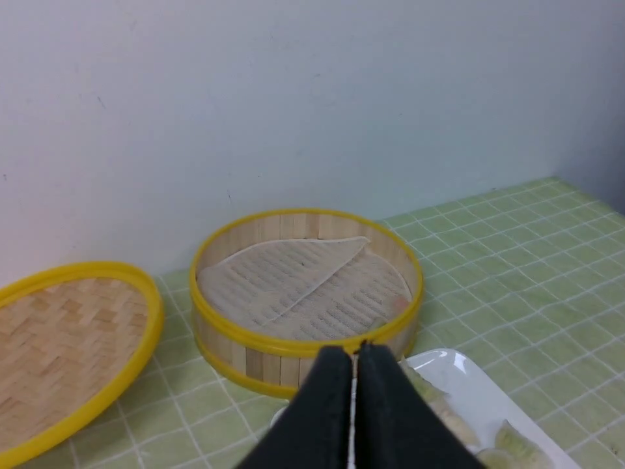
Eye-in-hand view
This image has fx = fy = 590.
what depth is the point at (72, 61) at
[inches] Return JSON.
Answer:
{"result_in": 22.6}
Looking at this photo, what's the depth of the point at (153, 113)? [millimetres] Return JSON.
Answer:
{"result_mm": 638}
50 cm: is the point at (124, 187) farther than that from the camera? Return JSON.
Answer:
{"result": true}
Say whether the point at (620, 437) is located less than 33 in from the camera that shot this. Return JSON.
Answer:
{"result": true}
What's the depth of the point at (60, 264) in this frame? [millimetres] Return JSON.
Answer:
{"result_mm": 684}
